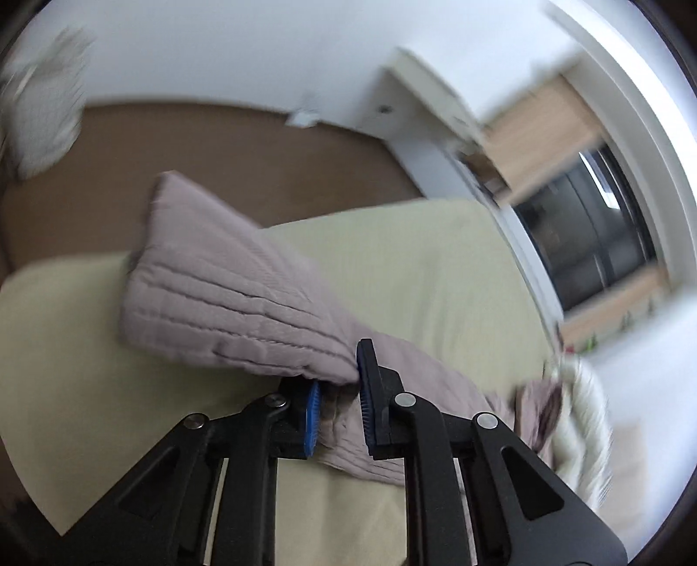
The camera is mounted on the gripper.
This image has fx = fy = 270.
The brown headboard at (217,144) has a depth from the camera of 1.03 meters.
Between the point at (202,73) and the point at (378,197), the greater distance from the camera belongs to the point at (378,197).
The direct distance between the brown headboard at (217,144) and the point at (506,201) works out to 2.66 meters.
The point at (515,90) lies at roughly 1.39 meters from the camera.
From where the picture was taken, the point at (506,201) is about 2.35 meters away.
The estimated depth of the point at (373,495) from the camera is 0.16 meters.
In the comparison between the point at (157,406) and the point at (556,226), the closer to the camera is the point at (157,406).
